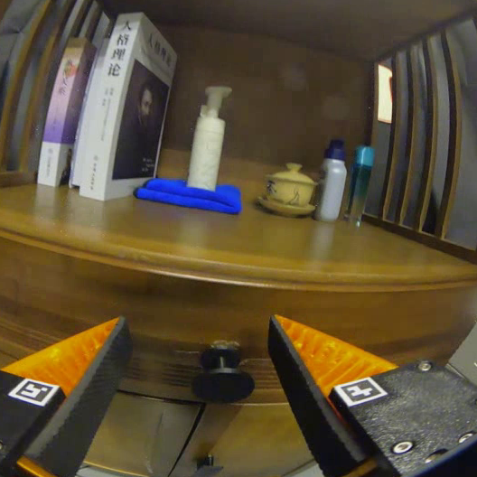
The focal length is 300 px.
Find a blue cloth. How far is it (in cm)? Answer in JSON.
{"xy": [191, 194], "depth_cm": 37.8}
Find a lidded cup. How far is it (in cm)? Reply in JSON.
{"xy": [289, 188], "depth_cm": 39.7}
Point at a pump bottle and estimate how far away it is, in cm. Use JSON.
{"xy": [209, 139], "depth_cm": 41.0}
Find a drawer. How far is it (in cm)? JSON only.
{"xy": [191, 312], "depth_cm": 17.4}
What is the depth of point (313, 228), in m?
0.349
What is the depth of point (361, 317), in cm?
17.8
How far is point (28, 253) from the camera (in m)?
0.173
